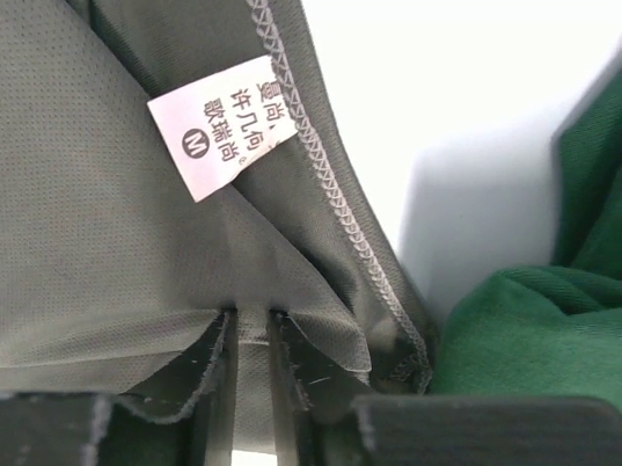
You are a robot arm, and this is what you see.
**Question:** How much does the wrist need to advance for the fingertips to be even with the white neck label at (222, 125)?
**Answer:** 1.1 centimetres or so.

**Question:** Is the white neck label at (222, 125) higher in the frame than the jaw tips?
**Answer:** Yes.

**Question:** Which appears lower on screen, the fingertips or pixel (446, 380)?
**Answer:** Pixel (446, 380) is lower in the image.

